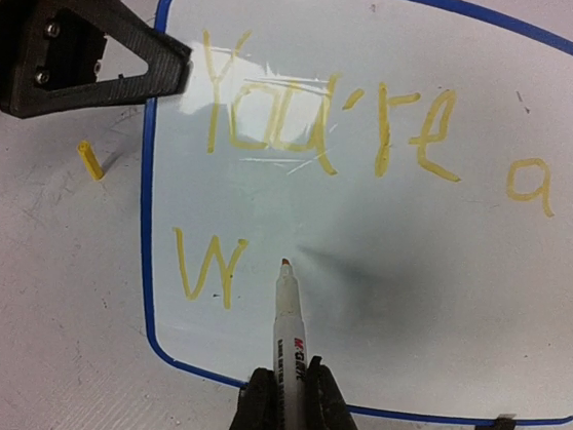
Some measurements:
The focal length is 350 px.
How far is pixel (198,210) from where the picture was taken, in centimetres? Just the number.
15.5
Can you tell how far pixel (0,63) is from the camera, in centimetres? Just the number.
10.8
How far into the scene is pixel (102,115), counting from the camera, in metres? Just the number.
0.359
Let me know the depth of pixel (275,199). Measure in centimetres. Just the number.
14.6
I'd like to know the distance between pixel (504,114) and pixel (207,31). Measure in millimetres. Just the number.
122
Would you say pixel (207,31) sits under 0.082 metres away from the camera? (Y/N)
N
